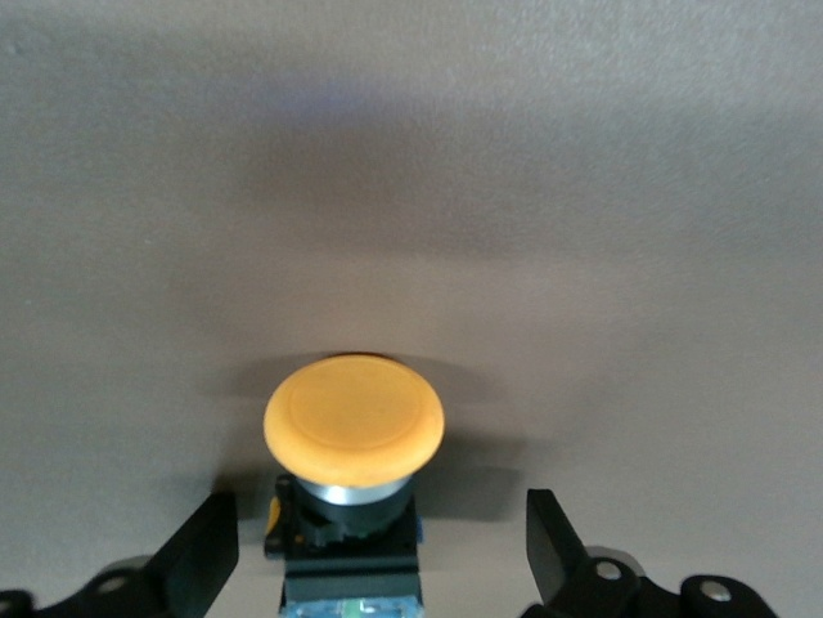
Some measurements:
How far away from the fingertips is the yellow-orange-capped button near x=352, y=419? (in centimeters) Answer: 7
